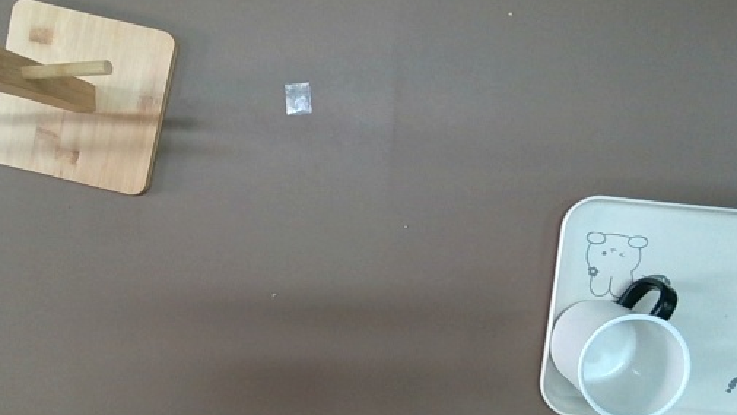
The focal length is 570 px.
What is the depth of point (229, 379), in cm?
57.2
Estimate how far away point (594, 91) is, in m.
0.536
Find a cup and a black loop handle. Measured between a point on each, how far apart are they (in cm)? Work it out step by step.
Cup: pixel (625, 357), depth ≈ 55.8 cm
Black loop handle: pixel (641, 287), depth ≈ 53.6 cm
Gap across the image ≈ 7.2 cm
Depth gap = 55.8 - 53.6 = 2.2 cm
Distance = sqrt(gap across the image^2 + depth gap^2) = sqrt(7.2^2 + 2.2^2) = 7.5 cm
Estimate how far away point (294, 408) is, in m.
0.573
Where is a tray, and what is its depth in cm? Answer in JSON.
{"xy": [712, 250], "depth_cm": 54.4}
